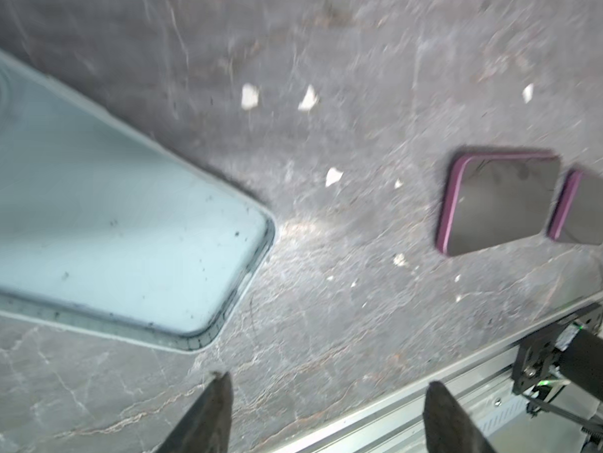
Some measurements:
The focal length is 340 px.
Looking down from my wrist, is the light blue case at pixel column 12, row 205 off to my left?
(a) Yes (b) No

a

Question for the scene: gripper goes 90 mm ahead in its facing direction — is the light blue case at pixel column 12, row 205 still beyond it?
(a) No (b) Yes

a

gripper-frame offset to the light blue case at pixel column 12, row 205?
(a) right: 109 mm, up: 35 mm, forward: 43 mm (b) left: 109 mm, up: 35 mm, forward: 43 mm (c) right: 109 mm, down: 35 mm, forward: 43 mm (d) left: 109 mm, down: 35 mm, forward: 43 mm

b

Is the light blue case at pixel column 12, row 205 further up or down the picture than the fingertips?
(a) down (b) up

b

